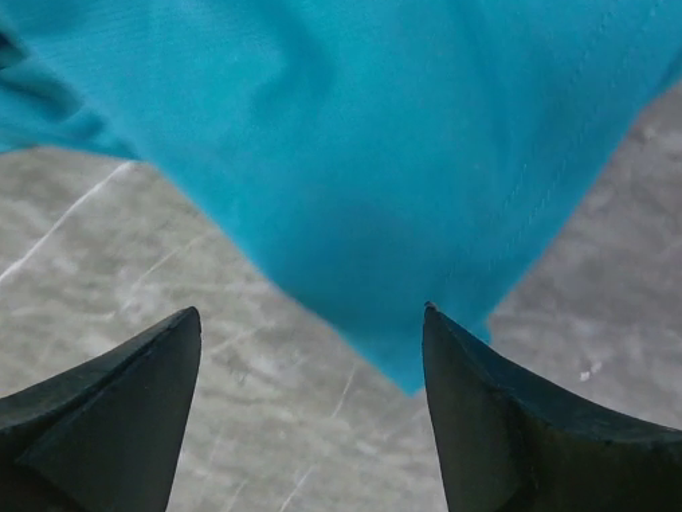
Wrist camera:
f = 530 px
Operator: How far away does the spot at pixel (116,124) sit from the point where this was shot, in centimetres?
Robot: The spot at pixel (116,124) sits about 14.7 cm away.
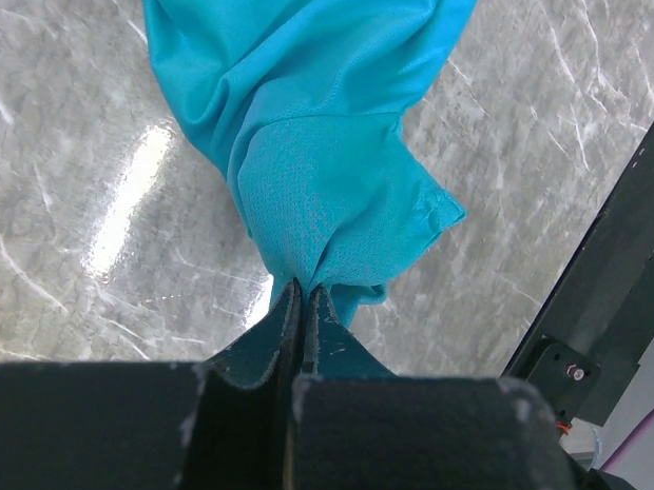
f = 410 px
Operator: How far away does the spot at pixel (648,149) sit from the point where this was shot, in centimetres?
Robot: The spot at pixel (648,149) sits about 31.4 cm away.
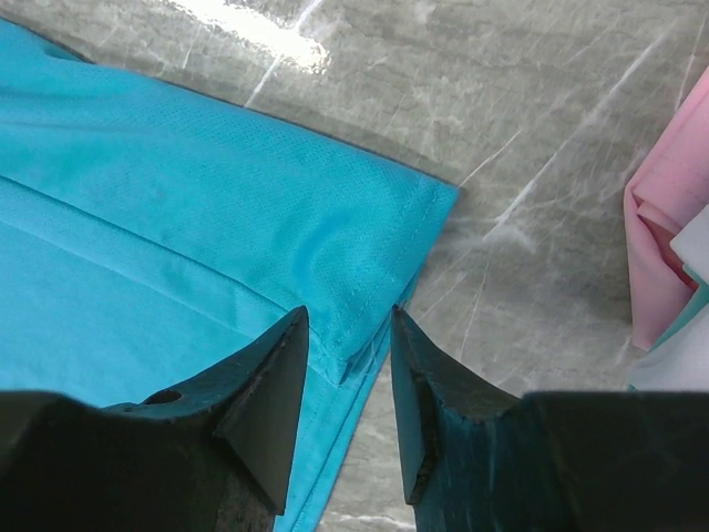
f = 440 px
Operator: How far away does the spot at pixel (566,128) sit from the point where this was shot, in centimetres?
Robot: The spot at pixel (566,128) sits about 17.5 cm away.
